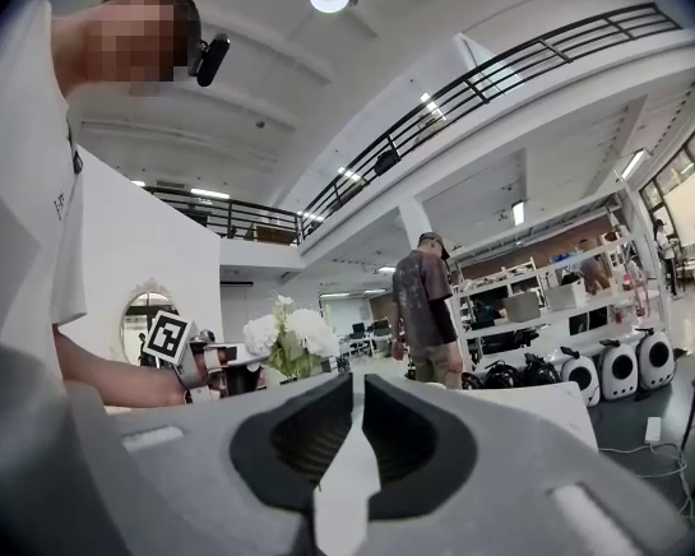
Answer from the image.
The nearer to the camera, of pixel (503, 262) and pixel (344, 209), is pixel (344, 209).
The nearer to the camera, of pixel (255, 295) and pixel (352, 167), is pixel (352, 167).
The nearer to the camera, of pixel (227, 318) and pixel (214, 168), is pixel (227, 318).
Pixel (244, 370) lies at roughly 27 cm from the camera.
